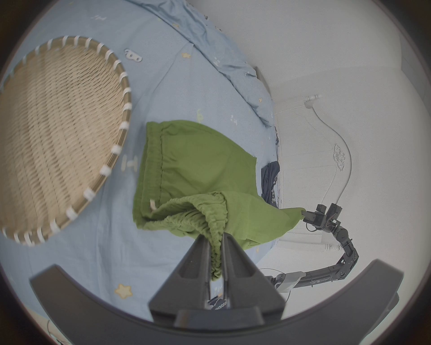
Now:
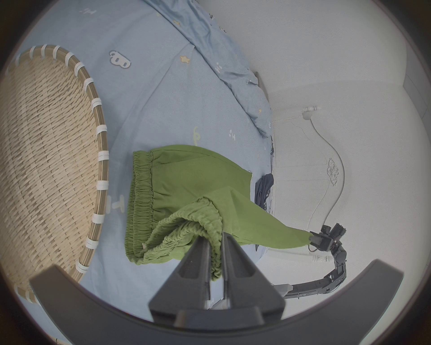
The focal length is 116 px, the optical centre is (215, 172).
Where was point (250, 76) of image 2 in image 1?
[247, 68]
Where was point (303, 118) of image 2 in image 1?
[306, 107]
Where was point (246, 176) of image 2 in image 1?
[250, 160]
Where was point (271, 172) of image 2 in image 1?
[276, 160]
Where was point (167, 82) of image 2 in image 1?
[173, 73]
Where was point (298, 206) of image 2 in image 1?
[306, 194]
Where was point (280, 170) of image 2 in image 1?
[286, 159]
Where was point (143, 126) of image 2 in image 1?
[154, 104]
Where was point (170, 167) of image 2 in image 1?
[177, 138]
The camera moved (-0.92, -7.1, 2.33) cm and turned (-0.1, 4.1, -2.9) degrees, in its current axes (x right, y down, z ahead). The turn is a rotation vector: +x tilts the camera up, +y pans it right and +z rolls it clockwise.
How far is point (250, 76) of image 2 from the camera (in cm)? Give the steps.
Match in image 1: (247, 68)
Lens distortion: too large to triangulate
Estimated depth ≈ 50.9 cm
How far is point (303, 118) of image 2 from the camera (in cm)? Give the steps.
Match in image 1: (306, 107)
Lens distortion: too large to triangulate
Estimated depth ≈ 95.2 cm
